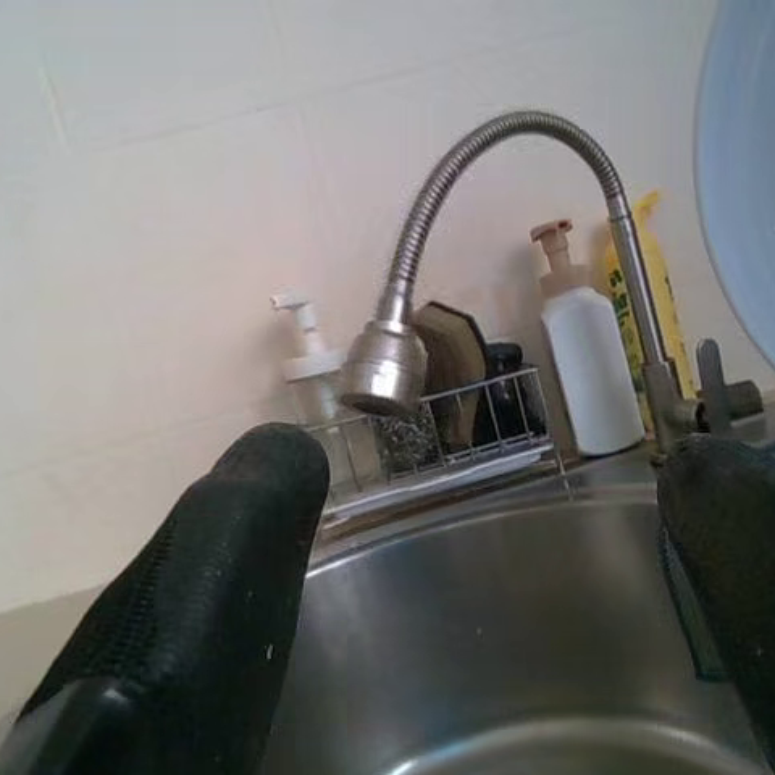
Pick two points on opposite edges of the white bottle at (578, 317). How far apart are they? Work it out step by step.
Physical size ≈ 18.6 cm
Edge pixels: (552, 221), (614, 451)
Size in the image = √((614 - 552)² + (451 - 221)²) = 238 px
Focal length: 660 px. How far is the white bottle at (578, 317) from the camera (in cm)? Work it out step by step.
Distance = focal length · physical size / size in the image = 660 · 18.6 / 238 = 51.6 cm
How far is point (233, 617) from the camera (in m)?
0.065
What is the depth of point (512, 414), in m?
0.511
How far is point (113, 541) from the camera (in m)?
0.550
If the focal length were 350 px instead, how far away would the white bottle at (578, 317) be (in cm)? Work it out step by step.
Distance = focal length · physical size / size in the image = 350 · 18.6 / 238 = 27.4 cm
